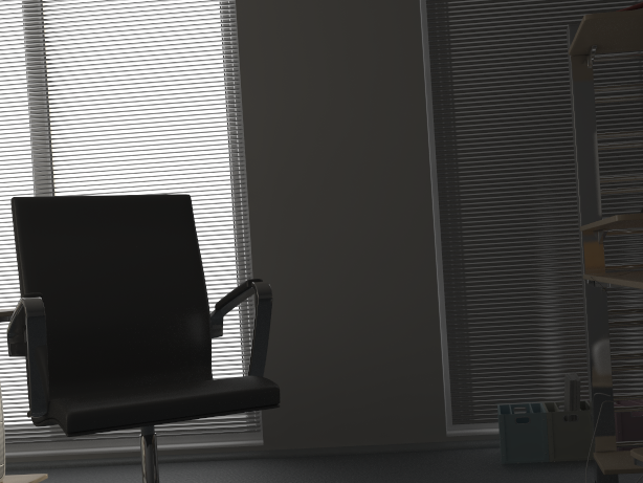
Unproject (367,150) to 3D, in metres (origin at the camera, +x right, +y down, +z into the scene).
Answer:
(0.20, -0.39, 4.02)

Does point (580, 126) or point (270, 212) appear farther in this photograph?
point (270, 212)

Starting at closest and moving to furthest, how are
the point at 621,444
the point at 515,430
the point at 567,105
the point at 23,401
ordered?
the point at 621,444 < the point at 515,430 < the point at 567,105 < the point at 23,401

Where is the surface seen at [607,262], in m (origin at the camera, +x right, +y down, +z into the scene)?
(1.23, 0.09, 3.91)

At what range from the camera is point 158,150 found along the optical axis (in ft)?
14.3

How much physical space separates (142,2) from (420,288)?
1790 millimetres

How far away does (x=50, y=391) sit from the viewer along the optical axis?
2.48m

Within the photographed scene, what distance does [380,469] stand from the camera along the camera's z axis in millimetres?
3627

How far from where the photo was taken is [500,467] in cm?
349

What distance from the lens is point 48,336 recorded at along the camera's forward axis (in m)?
2.46

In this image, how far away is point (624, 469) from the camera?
274 centimetres

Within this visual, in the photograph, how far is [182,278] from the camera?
2.65 m

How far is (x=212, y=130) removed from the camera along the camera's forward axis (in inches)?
170

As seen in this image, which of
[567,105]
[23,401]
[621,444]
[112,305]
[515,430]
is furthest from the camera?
[23,401]

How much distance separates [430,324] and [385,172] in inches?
26.9

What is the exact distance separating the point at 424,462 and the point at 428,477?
0.85 feet

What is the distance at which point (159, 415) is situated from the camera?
208cm

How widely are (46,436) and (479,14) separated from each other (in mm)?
2698

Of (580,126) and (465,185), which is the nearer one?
(580,126)

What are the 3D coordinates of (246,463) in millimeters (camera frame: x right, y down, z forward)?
(-315, 942, 3959)

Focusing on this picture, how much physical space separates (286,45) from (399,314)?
1267mm

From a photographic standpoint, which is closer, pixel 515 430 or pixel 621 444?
pixel 621 444

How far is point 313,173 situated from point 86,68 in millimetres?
1220
